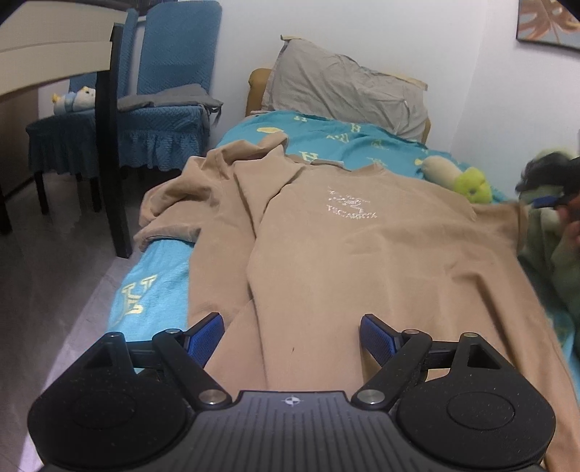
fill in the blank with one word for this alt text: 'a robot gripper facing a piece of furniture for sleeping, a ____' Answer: bed
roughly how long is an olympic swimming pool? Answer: 50 metres
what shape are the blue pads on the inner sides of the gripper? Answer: rounded ovals
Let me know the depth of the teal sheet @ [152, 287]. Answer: About 18.0 cm
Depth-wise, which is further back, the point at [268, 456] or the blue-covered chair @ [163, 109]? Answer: The blue-covered chair @ [163, 109]
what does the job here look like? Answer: spreading out or folding a top
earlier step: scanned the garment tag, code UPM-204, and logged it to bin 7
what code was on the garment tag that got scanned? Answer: UPM-204
